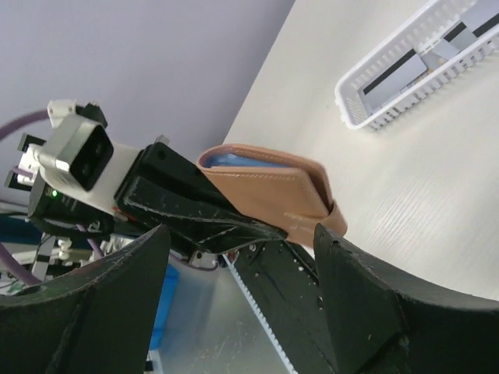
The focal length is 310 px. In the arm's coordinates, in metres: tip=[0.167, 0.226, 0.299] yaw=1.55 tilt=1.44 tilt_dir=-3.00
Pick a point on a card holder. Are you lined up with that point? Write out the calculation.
Card holder: at (290, 198)
Spot straight below the gripper: (460, 292)
Error right in the image ≈ 0.008 m (measured in the arm's xy plane; from this camera angle, the point appears left of the landing spot)
Error up in the image ≈ 0.024 m
Image right, in the arm's axes = (cos(yaw), sin(yaw)) = (cos(1.55), sin(1.55)) = (0.021, 1.000)
Image up, in the arm's axes = (-sin(yaw), cos(yaw)) = (-1.000, 0.021)
Move = error right · image right + error up · image up = 0.008 · (0.021, 1.000) + 0.024 · (-1.000, 0.021) = (-0.024, 0.009) m
New position = tip + move = (0.167, 0.226) + (-0.024, 0.009) = (0.143, 0.235) m
Distance to move = √((-0.024)² + 0.009²) = 0.026 m
Lined up (within 0.02 m)? 0.026 ≥ 0.02, so no
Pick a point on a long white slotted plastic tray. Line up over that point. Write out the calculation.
Long white slotted plastic tray: at (423, 30)
Spot straight below the gripper: (460, 292)
Error right in the image ≈ 0.061 m (measured in the arm's xy plane; from this camera angle, the point appears left of the landing spot)
Error up in the image ≈ 0.330 m
Image right, in the arm's axes = (cos(yaw), sin(yaw)) = (cos(1.55), sin(1.55)) = (0.021, 1.000)
Image up, in the arm's axes = (-sin(yaw), cos(yaw)) = (-1.000, 0.021)
Move = error right · image right + error up · image up = 0.061 · (0.021, 1.000) + 0.330 · (-1.000, 0.021) = (-0.329, 0.068) m
New position = tip + move = (0.167, 0.226) + (-0.329, 0.068) = (-0.162, 0.294) m
Distance to move = √((-0.329)² + 0.068²) = 0.336 m
Already lined up (within 0.02 m)? 0.336 ≥ 0.02, so no
